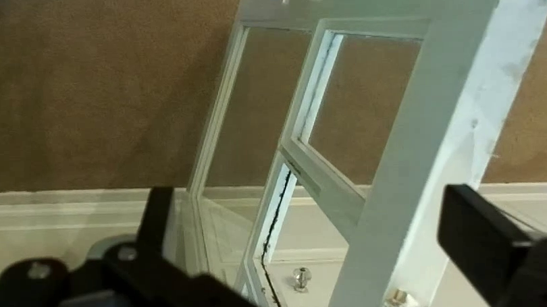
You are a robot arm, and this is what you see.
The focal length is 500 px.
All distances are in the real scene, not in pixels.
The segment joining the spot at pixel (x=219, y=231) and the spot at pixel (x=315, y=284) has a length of 27.1 cm.
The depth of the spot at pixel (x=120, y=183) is 118.3 cm.
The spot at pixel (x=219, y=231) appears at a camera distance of 101.8 cm.
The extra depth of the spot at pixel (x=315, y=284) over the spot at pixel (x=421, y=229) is 57.3 cm.
